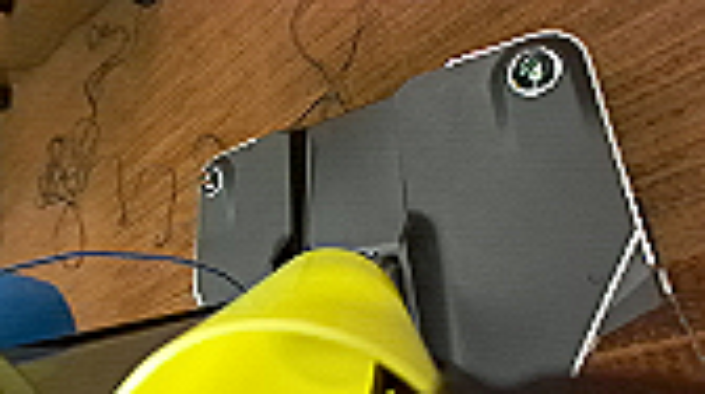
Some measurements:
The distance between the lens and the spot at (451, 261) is 0.44 meters.
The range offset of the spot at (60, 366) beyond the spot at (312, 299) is 0.09 meters.
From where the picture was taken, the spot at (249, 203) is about 0.65 meters away.
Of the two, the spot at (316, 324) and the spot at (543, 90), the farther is the spot at (543, 90).
